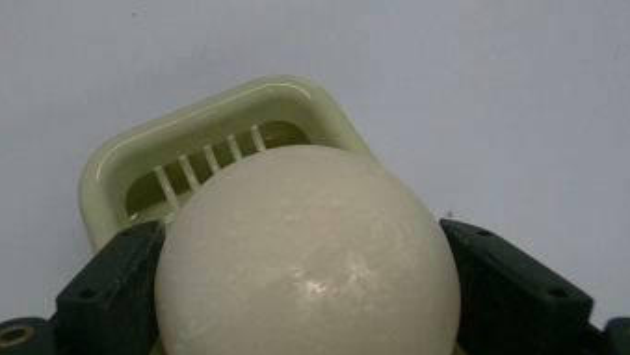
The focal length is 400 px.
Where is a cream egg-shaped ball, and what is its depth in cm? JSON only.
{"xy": [305, 285], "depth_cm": 7.2}
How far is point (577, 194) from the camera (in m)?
0.150
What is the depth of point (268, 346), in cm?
7.0
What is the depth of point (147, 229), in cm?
9.1
